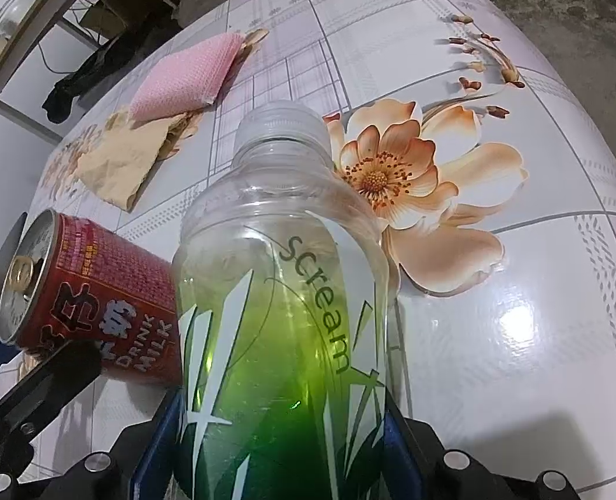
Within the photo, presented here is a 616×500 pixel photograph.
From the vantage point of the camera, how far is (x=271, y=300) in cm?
7.9

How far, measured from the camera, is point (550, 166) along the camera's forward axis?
12.1cm

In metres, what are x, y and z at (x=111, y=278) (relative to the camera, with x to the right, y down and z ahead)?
(-0.070, 0.008, 0.115)

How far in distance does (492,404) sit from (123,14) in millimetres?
1761

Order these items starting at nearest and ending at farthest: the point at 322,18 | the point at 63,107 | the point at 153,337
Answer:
the point at 153,337
the point at 322,18
the point at 63,107

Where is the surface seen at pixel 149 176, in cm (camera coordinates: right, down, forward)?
(-12.5, -6.3, 26.6)

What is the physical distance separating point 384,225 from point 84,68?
122.1 cm

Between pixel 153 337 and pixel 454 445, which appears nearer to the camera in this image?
pixel 454 445

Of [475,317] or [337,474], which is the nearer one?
[337,474]

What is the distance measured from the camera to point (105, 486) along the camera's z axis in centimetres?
5.6

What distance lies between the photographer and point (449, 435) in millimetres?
100

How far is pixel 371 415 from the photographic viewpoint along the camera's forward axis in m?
0.08

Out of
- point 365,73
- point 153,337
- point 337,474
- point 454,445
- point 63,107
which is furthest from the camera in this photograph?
point 63,107

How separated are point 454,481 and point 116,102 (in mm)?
544

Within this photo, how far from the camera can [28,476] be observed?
0.661 ft

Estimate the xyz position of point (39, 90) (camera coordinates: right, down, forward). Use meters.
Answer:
(-1.027, -0.696, 1.032)

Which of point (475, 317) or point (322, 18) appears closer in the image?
point (475, 317)

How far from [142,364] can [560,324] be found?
0.16 metres

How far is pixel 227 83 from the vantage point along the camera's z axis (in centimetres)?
27.2

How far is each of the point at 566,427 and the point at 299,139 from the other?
132 mm

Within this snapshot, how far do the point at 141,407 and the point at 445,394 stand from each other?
6.12 inches

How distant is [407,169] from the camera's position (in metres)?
0.15

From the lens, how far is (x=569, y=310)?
98mm
